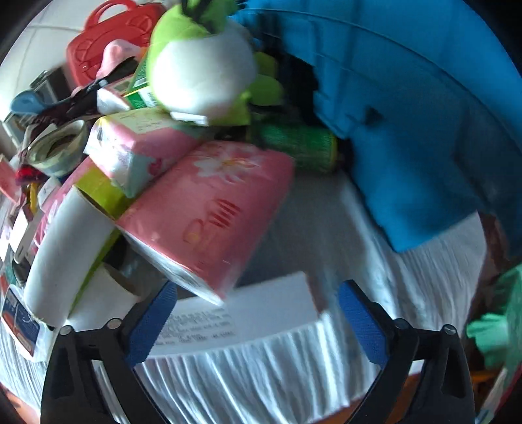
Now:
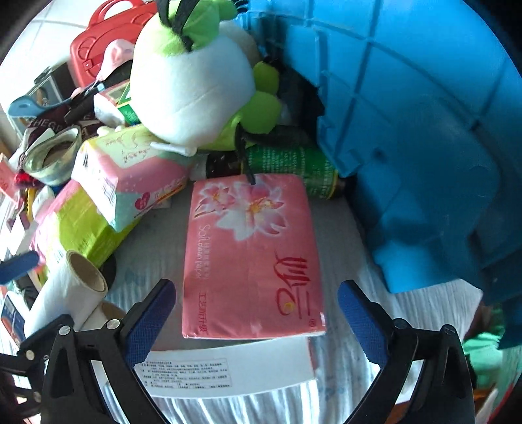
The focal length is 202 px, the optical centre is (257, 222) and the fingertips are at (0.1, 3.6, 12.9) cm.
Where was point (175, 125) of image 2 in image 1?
[192, 98]
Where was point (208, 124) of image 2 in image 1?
[222, 97]
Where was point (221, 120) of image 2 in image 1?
[233, 94]
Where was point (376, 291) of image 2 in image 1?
[383, 251]
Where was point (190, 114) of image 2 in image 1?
[206, 88]
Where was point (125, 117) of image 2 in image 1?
[133, 105]
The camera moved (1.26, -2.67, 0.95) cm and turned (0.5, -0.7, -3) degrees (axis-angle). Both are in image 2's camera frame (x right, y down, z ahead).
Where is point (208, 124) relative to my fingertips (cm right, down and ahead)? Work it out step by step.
In image 1: (222, 97)
Lens distortion: too large to triangulate
Estimated depth: about 14.5 cm
Right of the camera: about -3.9 cm
Down from the camera: about -8.0 cm
Offset = (right, down, depth) - fingertips = (-3.9, -8.0, 14.5) - (0.1, 3.6, 12.9) = (-4.0, -11.6, 1.6) cm
Between the fingers? no
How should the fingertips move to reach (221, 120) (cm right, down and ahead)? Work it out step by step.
In image 1: (233, 94)
Lens distortion: too large to triangulate
Estimated depth: about 14.7 cm
Right of the camera: about -2.9 cm
Down from the camera: about -8.3 cm
Offset = (right, down, depth) - fingertips = (-2.9, -8.3, 14.7) - (0.1, 3.6, 12.9) = (-3.0, -11.9, 1.8) cm
Between the fingers? no
